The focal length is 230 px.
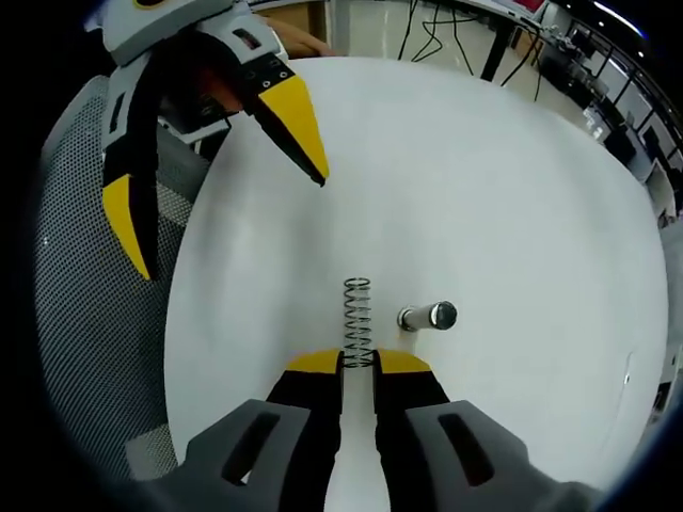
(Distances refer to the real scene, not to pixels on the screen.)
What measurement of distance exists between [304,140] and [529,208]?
207mm

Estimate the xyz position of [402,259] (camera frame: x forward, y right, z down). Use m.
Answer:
(0.149, 0.036, 0.004)

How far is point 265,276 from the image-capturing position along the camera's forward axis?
14.7cm

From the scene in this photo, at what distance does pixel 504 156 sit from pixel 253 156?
255 mm

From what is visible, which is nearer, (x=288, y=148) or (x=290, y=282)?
(x=288, y=148)

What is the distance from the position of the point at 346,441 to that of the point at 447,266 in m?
0.14

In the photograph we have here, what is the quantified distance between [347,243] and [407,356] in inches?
3.31

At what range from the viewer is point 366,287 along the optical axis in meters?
0.14

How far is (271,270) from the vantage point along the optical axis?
0.486 feet

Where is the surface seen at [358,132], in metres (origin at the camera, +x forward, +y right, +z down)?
(0.189, 0.008, -0.113)

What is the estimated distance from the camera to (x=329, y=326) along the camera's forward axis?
13.5cm

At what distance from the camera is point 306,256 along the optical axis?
0.15 metres

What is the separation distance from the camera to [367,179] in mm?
170

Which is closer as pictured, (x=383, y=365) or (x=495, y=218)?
(x=383, y=365)

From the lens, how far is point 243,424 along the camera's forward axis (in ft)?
0.15

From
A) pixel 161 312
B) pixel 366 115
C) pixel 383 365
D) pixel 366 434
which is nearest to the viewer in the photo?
pixel 383 365

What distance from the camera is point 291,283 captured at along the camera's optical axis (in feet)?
0.48
